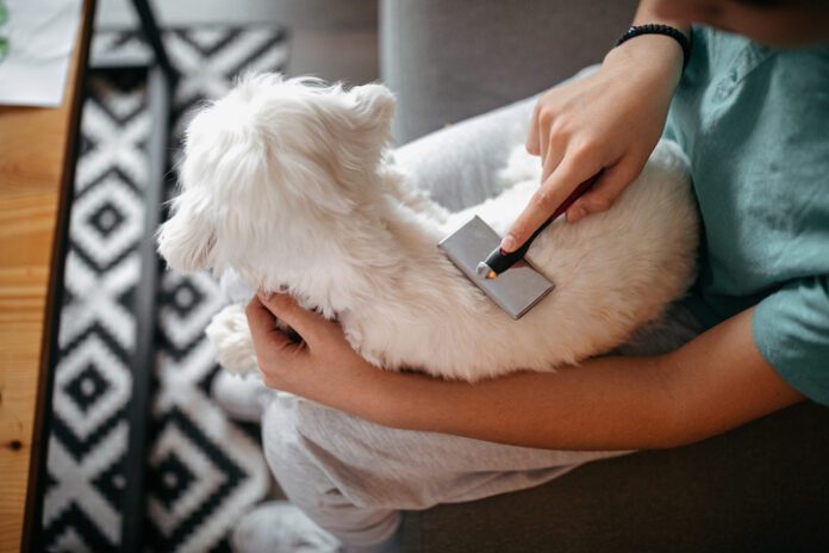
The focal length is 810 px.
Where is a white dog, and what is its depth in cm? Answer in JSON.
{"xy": [387, 232], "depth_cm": 65.1}
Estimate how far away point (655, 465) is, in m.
0.682
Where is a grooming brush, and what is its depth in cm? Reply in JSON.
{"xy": [503, 263], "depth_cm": 62.3}
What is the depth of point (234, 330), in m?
0.782
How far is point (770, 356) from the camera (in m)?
0.572
